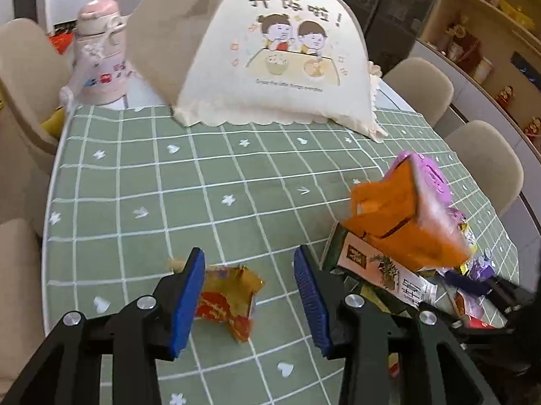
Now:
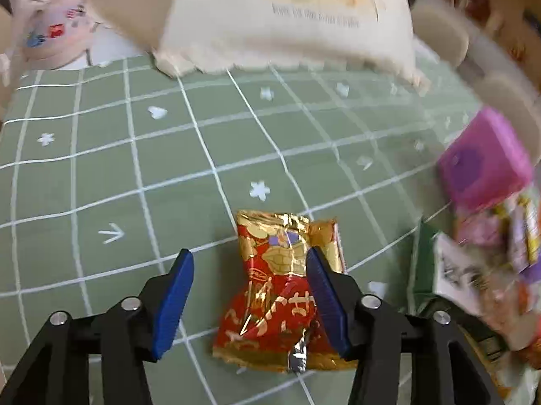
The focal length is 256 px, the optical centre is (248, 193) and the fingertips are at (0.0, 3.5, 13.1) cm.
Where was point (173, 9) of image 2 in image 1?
[188, 77]
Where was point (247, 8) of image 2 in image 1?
[238, 79]
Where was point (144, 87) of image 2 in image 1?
[165, 131]
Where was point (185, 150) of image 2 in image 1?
[188, 173]
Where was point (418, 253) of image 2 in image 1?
[330, 245]
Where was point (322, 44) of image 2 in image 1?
[291, 107]
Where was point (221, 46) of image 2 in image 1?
[218, 106]
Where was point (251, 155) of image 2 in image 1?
[227, 180]
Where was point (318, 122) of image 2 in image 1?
[275, 164]
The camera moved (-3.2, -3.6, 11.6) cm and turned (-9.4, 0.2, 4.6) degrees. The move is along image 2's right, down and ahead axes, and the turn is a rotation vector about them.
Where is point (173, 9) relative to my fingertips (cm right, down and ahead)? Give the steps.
Match in image 1: (188, 77)
Lens distortion: too large to triangulate
Estimated depth ~ 19.9 cm
Right of the camera ~ -7.5 cm
Down from the camera ~ -18.4 cm
Offset = (right, down, depth) - fingertips = (-7.5, -18.4, 19.9) - (0.0, 3.5, 13.1) = (-7.5, -21.9, 6.8) cm
Between the fingers? no
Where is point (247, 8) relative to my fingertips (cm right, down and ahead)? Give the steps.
Match in image 1: (238, 79)
Lens distortion: too large to triangulate
Estimated depth ~ 21.7 cm
Right of the camera ~ -0.1 cm
Down from the camera ~ -19.4 cm
Offset = (right, down, depth) - fingertips = (-0.1, -19.4, 21.7) - (0.0, 3.5, 13.1) = (-0.1, -22.9, 8.6) cm
Between the fingers? no
